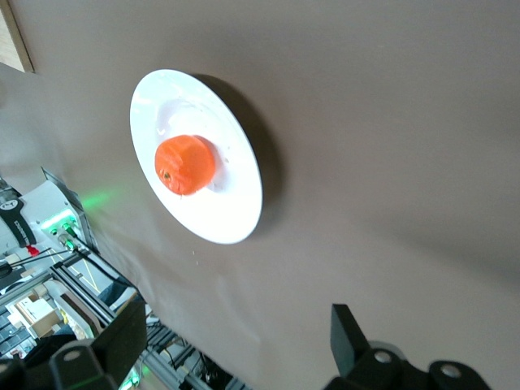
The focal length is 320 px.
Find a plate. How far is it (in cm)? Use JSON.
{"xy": [232, 216], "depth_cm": 38.9}
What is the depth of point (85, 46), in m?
0.458
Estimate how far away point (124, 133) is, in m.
0.508
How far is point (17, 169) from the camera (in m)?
1.069
